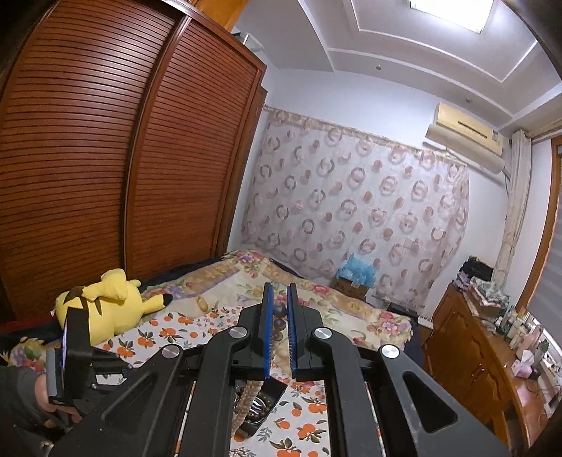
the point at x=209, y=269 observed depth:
1.27 m.
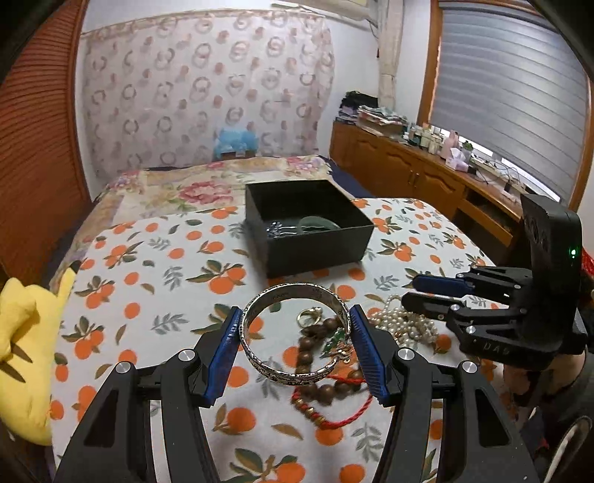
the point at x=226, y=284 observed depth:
0.24 m.
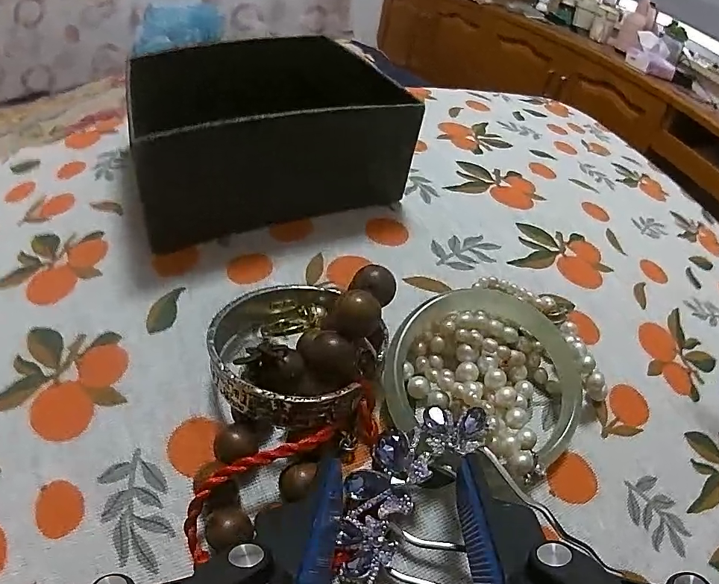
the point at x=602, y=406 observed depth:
0.16 m.
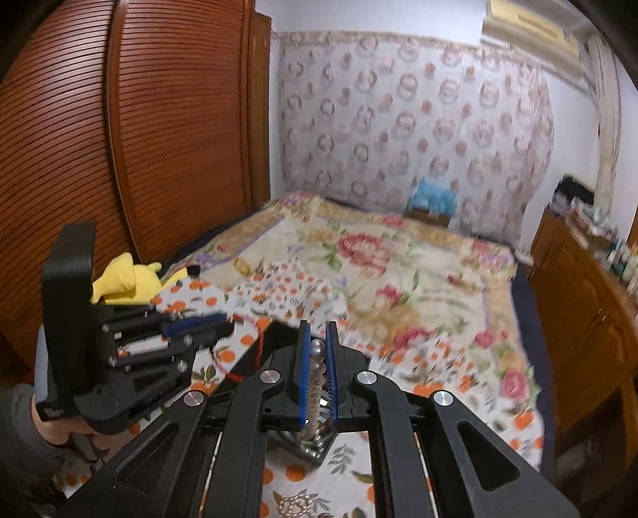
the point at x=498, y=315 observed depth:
0.74 m.
